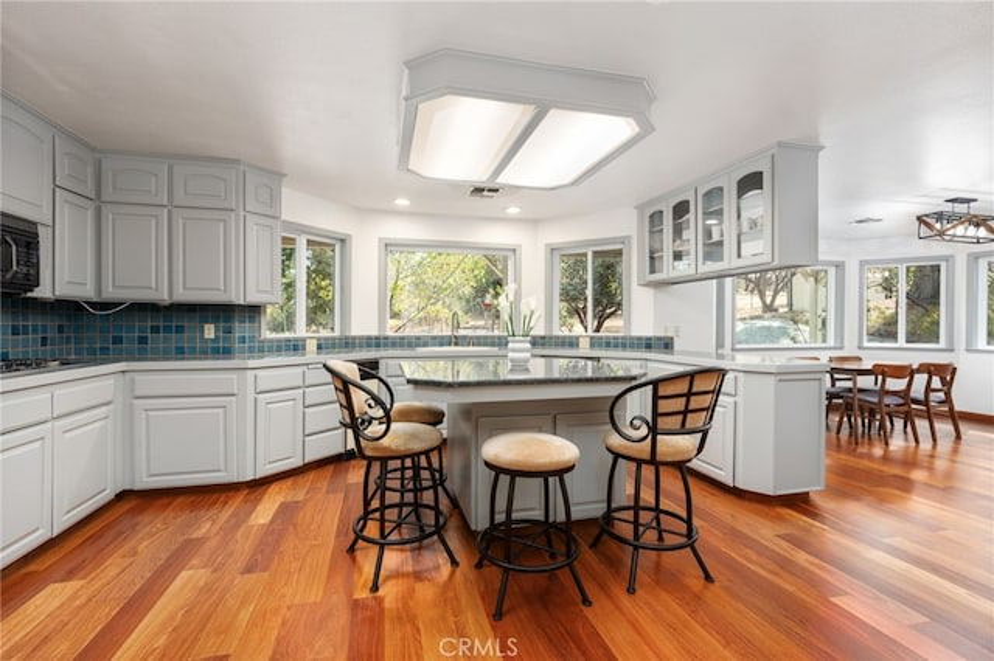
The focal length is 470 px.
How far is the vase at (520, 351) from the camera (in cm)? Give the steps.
Opposite edges: (519, 335), (519, 370)
Actual span ≈ 21.2 cm
Apparent span = 370 - 335 = 35 px
Depth = focal length × actual span / apparent span = 470 × 21.2 / 35 = 284.7 cm
